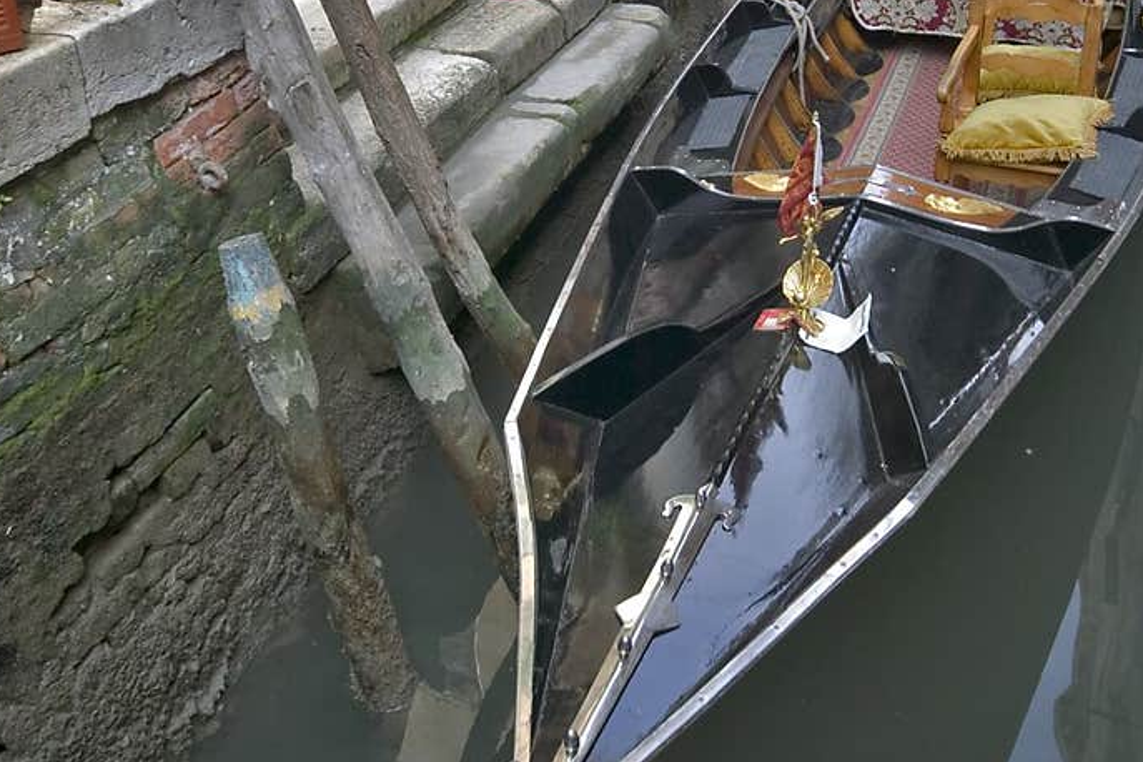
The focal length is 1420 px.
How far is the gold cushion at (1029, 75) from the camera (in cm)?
405.1
